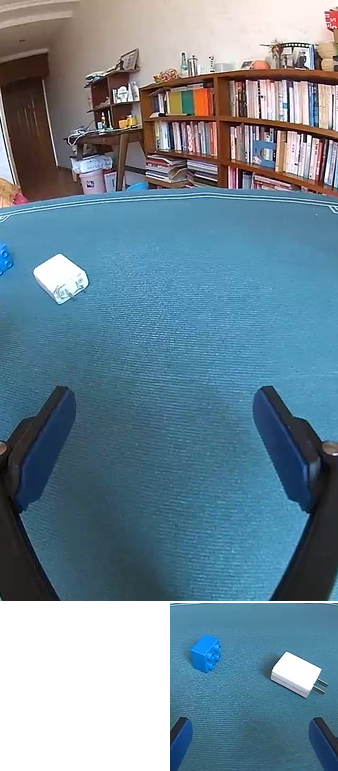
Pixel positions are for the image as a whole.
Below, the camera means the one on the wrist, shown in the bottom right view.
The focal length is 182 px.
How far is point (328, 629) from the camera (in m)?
0.300
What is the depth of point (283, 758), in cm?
14.8
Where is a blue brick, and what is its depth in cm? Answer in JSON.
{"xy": [205, 653], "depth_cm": 19.4}
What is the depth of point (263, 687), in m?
0.206
